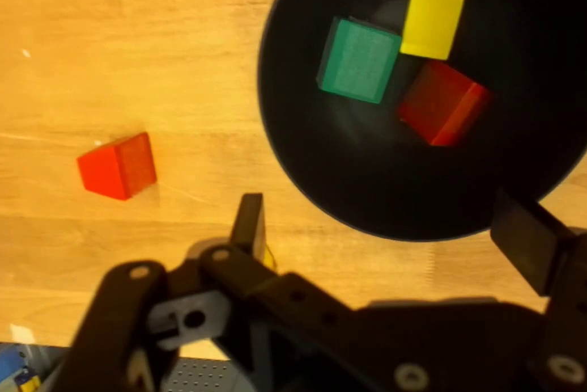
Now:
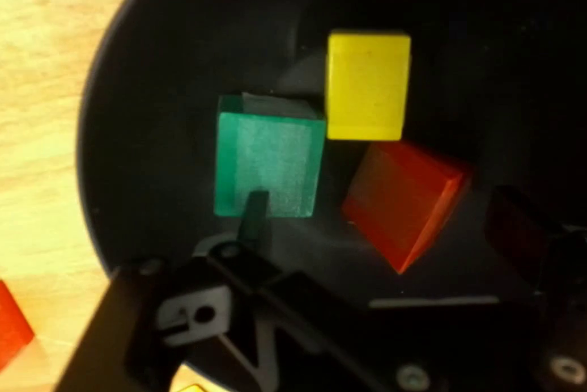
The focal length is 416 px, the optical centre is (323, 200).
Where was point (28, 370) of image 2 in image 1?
[143, 206]
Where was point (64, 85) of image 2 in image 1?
out of view
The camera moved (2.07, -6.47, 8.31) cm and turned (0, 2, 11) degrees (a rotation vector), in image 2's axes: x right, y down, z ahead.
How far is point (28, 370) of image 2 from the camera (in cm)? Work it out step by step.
Match in image 1: (143, 206)
Lens distortion: small
Corrected for the turn = (143, 206) rotated by (0, -2, -11) degrees = (130, 242)
Parallax in y = 242 − 370 = -128 px
Pixels from centre = 242 − 200 = 42 px
Depth = (focal length × move down − pixels from centre × move ahead) / parallax = (416 × (-6.47) − 42 × 8.31) / (-128) = (-2691.52 − 349.02) / (-128) = -3040.54 / (-128) = 23.8 cm
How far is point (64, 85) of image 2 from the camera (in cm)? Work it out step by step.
Match in image 1: out of view, so can't triangulate
Depth by eye ≈ 17.8 cm
